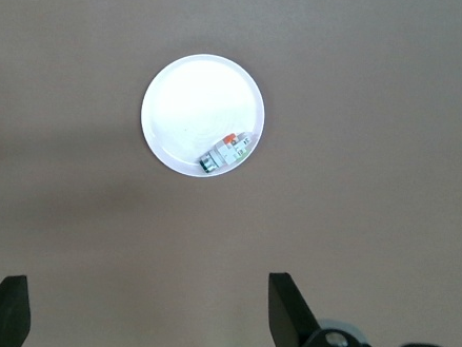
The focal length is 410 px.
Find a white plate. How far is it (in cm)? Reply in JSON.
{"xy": [202, 114], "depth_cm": 62.1}
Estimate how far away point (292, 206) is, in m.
0.647
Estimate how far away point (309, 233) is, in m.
0.655
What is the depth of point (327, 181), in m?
0.641
